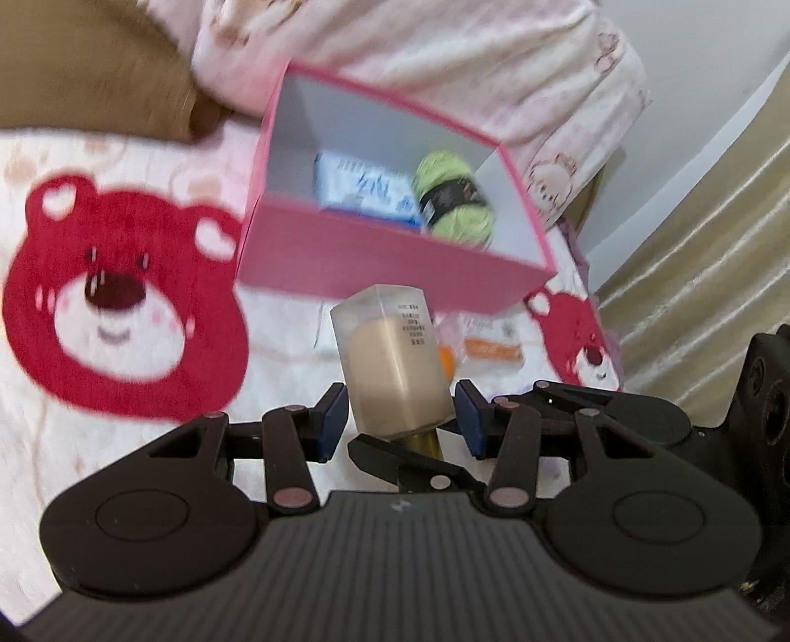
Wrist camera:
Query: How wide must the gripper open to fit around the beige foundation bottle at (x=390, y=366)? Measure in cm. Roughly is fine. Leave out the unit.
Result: 4
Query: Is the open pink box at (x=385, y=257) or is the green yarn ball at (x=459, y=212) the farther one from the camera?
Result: green yarn ball
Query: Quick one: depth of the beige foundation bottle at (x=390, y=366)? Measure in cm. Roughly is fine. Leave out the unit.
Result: 15
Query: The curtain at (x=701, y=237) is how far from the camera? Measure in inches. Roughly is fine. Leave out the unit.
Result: 24
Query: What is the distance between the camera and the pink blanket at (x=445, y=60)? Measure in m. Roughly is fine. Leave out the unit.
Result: 0.35
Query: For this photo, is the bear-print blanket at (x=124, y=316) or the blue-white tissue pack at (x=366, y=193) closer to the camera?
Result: bear-print blanket
